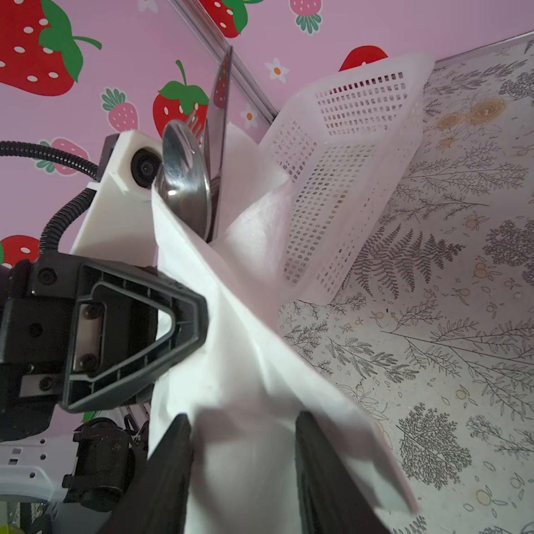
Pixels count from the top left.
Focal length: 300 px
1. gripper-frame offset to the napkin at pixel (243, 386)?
Right by 1 mm, up by 14 mm, forward by 4 mm
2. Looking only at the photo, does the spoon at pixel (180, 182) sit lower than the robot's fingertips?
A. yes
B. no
B.
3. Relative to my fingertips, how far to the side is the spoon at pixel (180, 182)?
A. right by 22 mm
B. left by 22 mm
B.
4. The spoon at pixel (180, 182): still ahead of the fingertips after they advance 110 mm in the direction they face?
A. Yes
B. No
B.
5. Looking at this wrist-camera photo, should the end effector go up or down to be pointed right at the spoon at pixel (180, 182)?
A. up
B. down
A.
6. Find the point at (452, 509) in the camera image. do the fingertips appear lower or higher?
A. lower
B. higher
B.
